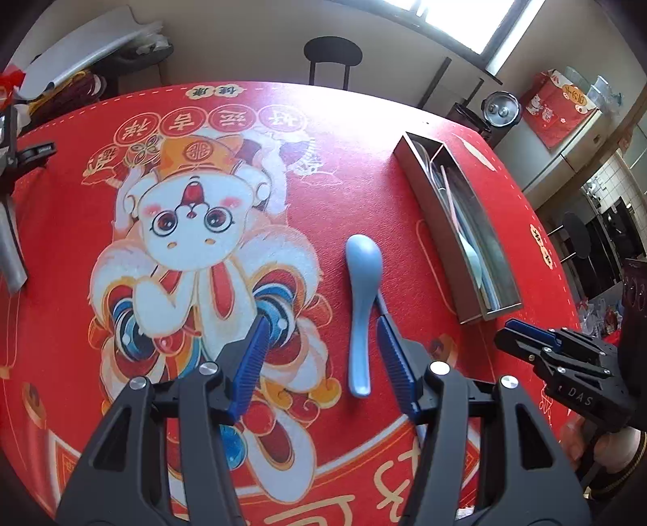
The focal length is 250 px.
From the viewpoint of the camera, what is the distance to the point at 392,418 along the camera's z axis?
0.176 meters

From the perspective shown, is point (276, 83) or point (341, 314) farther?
point (276, 83)

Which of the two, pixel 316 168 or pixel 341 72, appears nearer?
pixel 316 168

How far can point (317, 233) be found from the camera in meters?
0.242

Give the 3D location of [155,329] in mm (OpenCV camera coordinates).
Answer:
(-131, 54, 158)

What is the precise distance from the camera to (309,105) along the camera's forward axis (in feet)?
1.185

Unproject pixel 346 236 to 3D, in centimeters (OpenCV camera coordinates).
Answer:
(2.4, -2.5, 25.1)

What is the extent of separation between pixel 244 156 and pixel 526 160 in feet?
6.367

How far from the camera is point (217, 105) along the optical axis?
303 millimetres

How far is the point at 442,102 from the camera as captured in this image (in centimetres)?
123.1

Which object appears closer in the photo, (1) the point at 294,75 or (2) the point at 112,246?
(2) the point at 112,246

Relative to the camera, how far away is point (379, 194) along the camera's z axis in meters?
0.296

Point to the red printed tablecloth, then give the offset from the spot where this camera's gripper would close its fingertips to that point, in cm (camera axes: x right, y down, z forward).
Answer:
(364, 162), offset (5.7, -16.8, 18.9)

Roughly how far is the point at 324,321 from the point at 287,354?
0.138 feet

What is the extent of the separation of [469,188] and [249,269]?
317 millimetres

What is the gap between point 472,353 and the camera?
0.744 feet

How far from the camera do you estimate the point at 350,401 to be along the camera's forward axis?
17.6 centimetres

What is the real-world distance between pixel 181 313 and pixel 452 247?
0.272 meters
